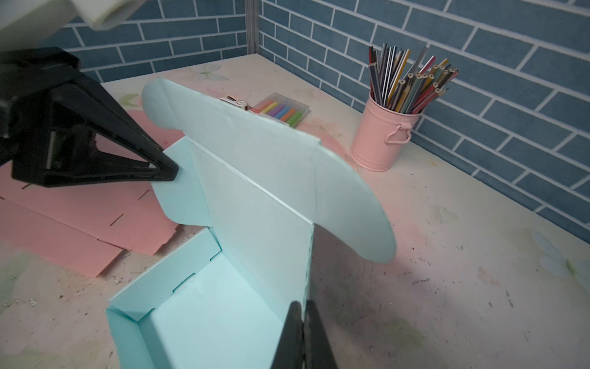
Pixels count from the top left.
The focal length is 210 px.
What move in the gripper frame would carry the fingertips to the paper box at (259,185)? 2.2 centimeters left, 3.8 centimeters up and 4.6 centimeters forward
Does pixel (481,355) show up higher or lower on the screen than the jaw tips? lower
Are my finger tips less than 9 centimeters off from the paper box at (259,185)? yes
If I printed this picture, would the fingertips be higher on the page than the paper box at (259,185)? no
